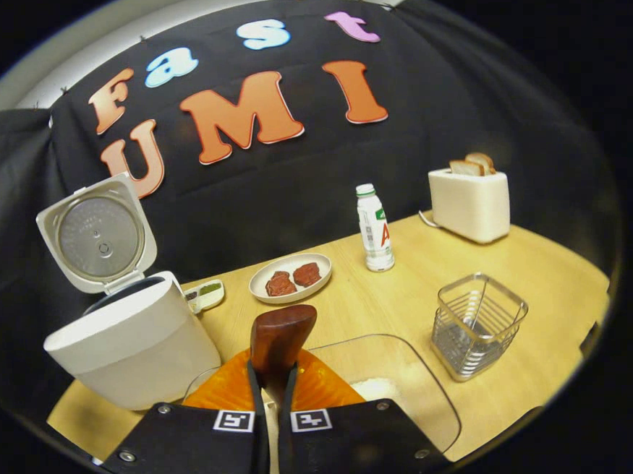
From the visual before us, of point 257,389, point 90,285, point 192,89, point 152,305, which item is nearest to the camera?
point 257,389

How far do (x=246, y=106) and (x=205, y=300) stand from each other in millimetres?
709

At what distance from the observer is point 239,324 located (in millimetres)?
421

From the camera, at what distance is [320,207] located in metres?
0.783

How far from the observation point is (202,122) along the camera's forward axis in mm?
627

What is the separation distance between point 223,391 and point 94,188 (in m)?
0.466

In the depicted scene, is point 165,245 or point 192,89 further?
point 165,245

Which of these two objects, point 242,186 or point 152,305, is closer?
point 152,305

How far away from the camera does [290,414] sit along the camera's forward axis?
0.196ft

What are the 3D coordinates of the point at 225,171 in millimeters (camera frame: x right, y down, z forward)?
(-296, -254, 700)

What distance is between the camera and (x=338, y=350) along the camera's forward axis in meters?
0.282

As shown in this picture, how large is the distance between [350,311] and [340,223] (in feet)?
1.537

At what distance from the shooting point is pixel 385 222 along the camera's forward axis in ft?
1.512

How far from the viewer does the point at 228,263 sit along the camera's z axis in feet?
2.672

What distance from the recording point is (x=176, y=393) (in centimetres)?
19.9

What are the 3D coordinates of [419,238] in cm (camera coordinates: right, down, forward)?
(29.0, 0.1, 60.2)

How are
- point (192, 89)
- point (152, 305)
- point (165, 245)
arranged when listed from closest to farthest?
point (152, 305), point (192, 89), point (165, 245)

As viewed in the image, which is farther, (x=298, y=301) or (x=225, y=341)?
(x=298, y=301)

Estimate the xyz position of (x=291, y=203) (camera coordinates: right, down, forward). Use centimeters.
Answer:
(-8.1, -12.9, 76.7)

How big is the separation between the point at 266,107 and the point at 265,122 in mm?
65

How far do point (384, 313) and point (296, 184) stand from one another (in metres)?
0.548

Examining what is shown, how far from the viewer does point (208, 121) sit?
630 mm

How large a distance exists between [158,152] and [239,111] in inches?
13.32
